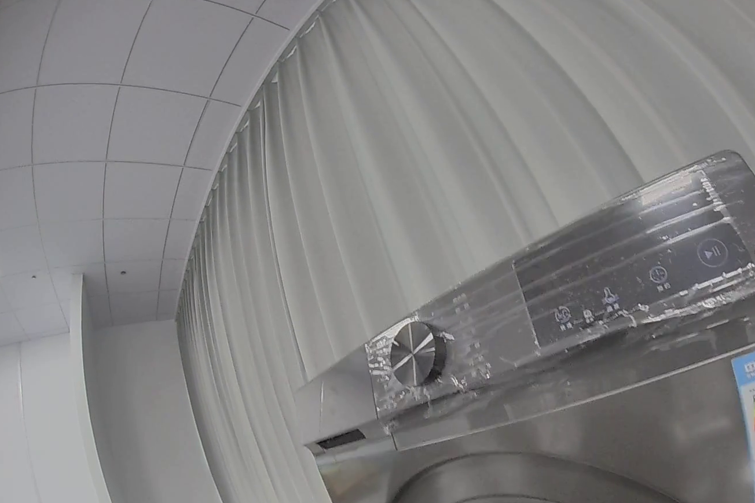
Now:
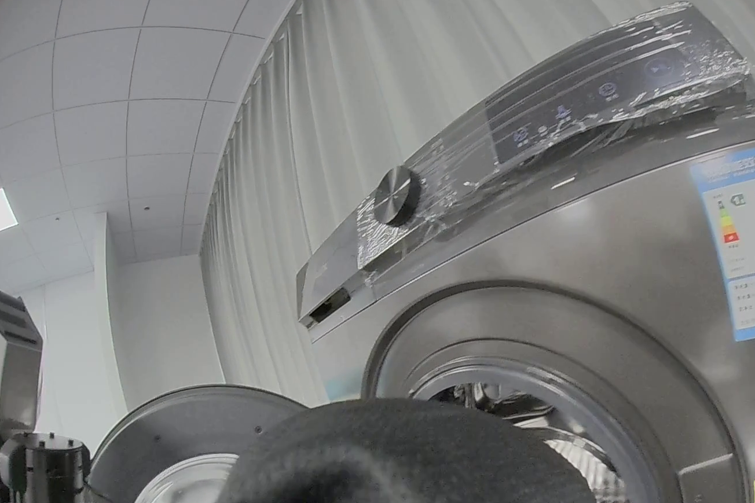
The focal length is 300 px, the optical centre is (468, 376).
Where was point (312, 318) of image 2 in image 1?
[319, 445]
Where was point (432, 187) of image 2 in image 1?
[459, 352]
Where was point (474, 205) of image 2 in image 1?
[511, 383]
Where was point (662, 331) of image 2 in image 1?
[692, 502]
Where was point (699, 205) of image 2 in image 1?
[736, 399]
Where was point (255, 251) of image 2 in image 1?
[235, 327]
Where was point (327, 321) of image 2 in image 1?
[337, 451]
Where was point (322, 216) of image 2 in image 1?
[305, 299]
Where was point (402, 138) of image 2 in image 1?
[388, 231]
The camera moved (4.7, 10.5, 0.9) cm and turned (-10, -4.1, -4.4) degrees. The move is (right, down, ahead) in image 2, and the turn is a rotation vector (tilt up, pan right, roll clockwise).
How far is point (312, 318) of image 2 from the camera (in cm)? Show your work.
Same point in image 1: (319, 445)
Lens distortion: too large to triangulate
Estimated depth ≈ 43.6 cm
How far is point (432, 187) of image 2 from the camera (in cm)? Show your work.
Same point in image 1: (459, 352)
Lens distortion: too large to triangulate
Estimated depth ≈ 24.4 cm
